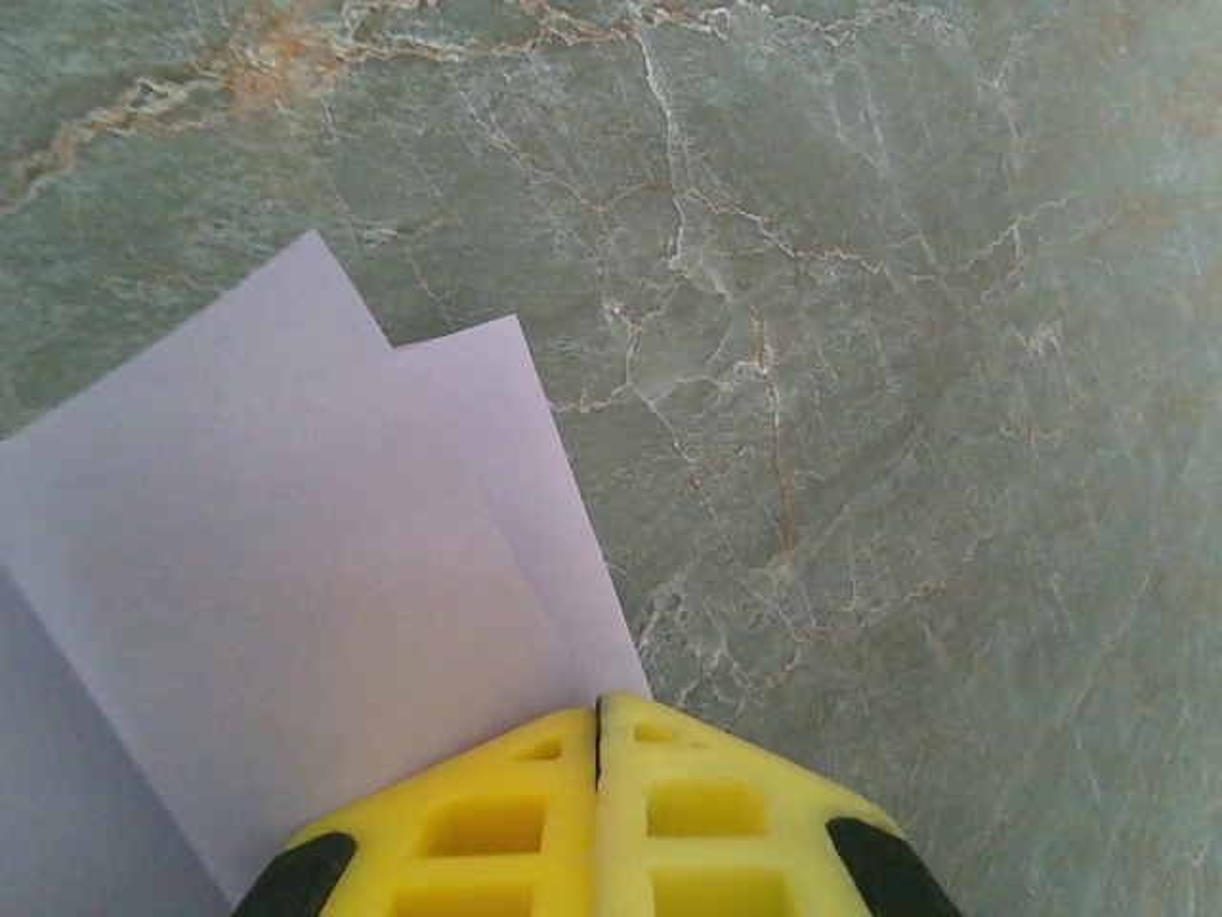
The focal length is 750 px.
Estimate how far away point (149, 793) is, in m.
0.067
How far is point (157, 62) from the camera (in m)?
0.077
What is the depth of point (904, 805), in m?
0.141
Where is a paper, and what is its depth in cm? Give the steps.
Location: (252, 543)
Endpoints: (99, 708), (461, 463)
Span in the image = sqrt((461 - 99)^2 + (708 - 463)^2) = 437 px
True span: about 4.2 cm
Distance from the camera = focal length * true span / span in the image = 750 * 4.2 / 437 = 7.2 cm
